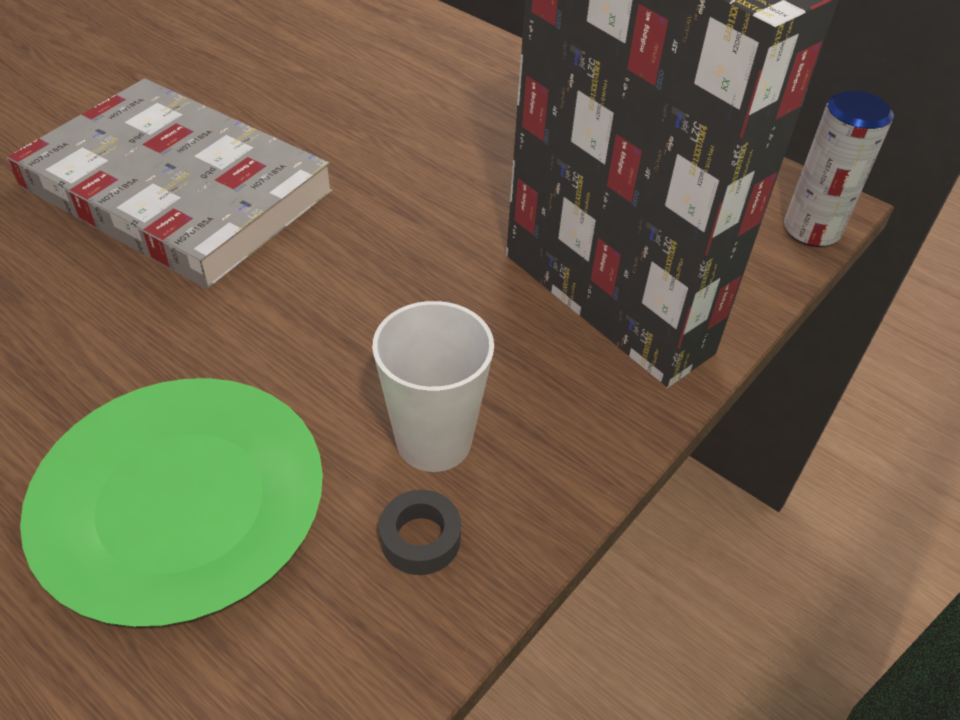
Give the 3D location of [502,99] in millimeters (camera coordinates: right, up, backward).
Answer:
(24, 281, -966)

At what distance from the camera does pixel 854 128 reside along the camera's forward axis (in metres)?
0.725

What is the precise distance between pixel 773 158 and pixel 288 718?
17.95 inches

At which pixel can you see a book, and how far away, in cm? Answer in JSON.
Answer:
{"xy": [173, 179], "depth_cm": 80.3}

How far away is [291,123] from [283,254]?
0.662 ft

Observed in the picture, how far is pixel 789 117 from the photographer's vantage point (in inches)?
21.82

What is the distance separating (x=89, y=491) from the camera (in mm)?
615

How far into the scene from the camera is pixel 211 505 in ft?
2.013

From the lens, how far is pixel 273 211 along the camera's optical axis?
79.2 centimetres

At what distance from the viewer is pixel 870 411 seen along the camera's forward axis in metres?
1.794

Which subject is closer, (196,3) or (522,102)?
(522,102)

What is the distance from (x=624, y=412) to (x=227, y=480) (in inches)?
11.67

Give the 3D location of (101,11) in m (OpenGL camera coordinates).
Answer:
(-0.449, 0.413, -1.062)

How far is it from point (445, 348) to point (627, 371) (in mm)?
164

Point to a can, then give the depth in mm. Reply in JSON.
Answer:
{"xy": [837, 167], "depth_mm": 754}

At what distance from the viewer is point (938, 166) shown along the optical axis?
1.076 meters

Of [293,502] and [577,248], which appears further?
[577,248]

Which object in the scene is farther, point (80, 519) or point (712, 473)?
point (712, 473)

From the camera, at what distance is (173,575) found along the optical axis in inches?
22.71
